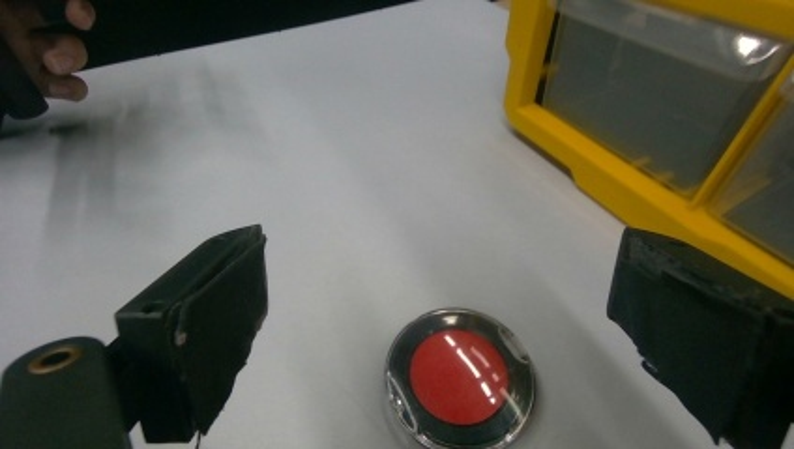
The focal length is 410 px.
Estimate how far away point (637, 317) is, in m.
0.082
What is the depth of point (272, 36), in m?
0.438
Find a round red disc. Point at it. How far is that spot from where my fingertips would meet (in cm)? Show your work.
Where the fingertips would meet: at (428, 247), depth ≈ 11.2 cm
Round red disc: at (459, 369), depth ≈ 16.8 cm
Forward = object depth − fingertip depth = 16.8 − 11.2 = 5.6 cm
Right of the fingertips ≈ 1.7 cm
Down from the fingertips ≈ 5.4 cm
Distance = √(forward² + right² + down²) = √(5.6² + 1.7² + 5.4²) = 8.0 cm
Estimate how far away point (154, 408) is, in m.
0.057
